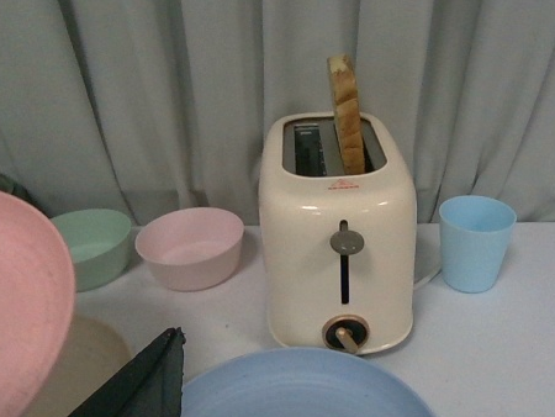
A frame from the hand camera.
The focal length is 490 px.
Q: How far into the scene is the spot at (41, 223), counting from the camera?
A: The camera is 303 mm from the spot at (41, 223).
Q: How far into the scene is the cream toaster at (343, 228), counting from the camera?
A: The camera is 360 mm from the cream toaster at (343, 228).
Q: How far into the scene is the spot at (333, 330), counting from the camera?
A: The camera is 396 mm from the spot at (333, 330).
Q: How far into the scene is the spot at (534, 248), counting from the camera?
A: The camera is 555 mm from the spot at (534, 248).
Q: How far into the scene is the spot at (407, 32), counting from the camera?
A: The camera is 467 mm from the spot at (407, 32).
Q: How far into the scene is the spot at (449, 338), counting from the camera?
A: The camera is 442 mm from the spot at (449, 338).
